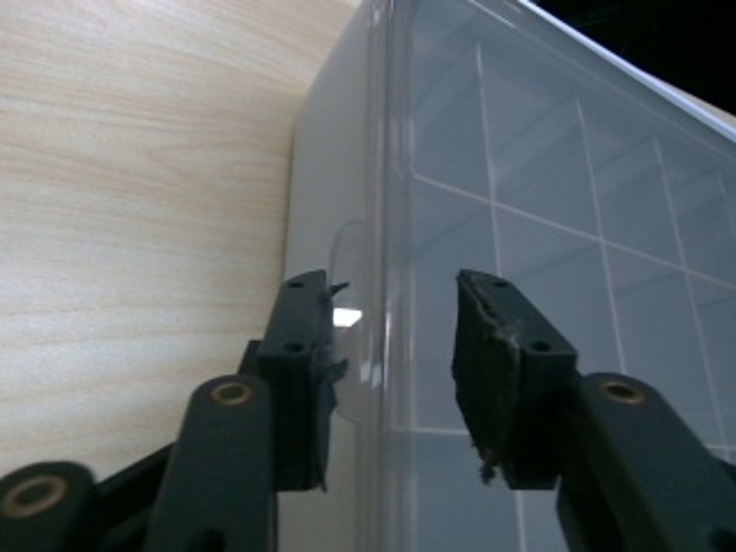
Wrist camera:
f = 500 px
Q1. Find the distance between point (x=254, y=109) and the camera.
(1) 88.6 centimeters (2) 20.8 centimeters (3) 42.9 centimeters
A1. 2

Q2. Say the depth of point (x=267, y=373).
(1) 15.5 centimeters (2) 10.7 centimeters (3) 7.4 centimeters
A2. 3

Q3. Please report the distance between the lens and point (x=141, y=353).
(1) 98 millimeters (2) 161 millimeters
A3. 2

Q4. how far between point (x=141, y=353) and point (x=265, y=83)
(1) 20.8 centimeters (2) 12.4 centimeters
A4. 2

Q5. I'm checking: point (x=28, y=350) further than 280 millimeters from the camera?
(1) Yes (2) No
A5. 2

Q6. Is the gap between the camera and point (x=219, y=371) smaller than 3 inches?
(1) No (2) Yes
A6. 1

